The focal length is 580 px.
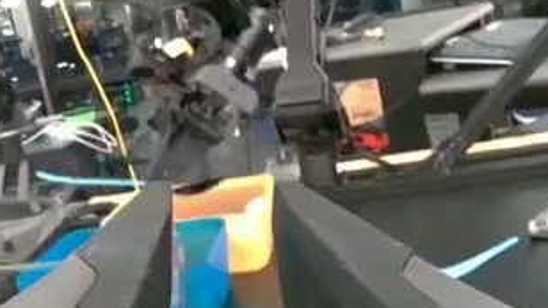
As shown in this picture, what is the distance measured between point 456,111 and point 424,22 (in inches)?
13.19

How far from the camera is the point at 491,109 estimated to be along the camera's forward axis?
742 millimetres

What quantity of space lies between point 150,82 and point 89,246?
46.2 cm

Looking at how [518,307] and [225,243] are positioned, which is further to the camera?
[225,243]

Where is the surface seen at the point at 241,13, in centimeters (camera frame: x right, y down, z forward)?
(-3.1, -12.9, 52.5)

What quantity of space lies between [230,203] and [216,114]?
0.217m

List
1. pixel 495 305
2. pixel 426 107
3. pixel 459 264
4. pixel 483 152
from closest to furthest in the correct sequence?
pixel 495 305 → pixel 459 264 → pixel 483 152 → pixel 426 107

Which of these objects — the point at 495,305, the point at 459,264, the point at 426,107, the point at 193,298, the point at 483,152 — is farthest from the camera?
the point at 426,107

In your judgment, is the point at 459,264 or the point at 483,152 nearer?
the point at 459,264

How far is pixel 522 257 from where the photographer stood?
1.864ft

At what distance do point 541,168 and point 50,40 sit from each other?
3101 mm

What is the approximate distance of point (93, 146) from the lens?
2.189 m

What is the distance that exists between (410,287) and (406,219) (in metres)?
0.625

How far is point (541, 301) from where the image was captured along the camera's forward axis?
49.6cm

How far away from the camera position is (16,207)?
328.6 centimetres

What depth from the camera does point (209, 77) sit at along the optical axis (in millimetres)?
477

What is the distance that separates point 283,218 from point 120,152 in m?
2.301

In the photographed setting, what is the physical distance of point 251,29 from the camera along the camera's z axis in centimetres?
54.2

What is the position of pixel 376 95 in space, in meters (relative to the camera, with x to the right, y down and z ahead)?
(0.186, -0.112, 1.128)

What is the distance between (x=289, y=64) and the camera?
73.9 centimetres

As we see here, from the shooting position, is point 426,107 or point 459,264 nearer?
point 459,264

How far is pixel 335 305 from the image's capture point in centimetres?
8.0

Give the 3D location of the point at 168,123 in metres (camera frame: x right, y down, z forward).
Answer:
(-0.097, -0.028, 0.521)
